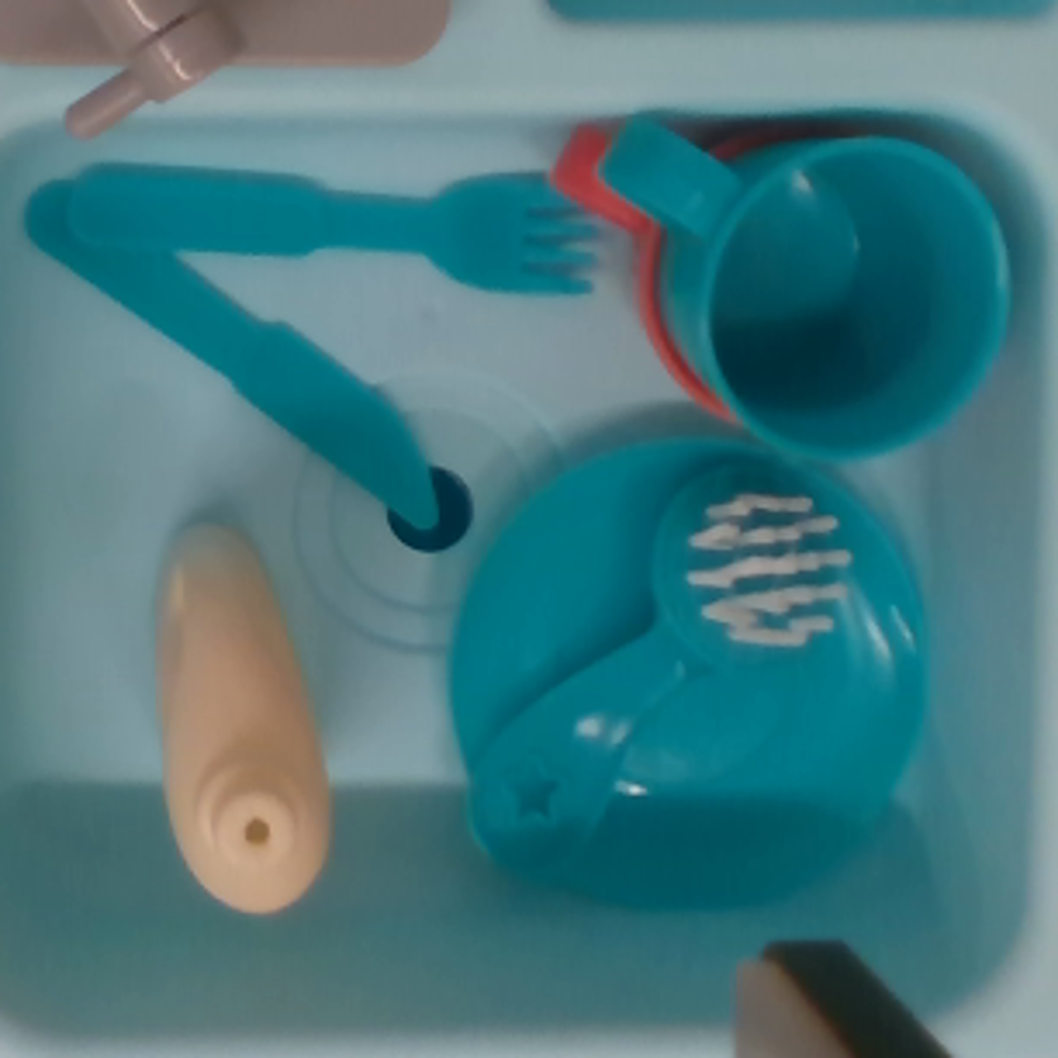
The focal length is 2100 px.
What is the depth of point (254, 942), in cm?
41.7
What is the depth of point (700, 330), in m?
0.372
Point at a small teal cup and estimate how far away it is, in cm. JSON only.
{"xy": [838, 271], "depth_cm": 41.7}
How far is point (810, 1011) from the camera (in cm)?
13.0
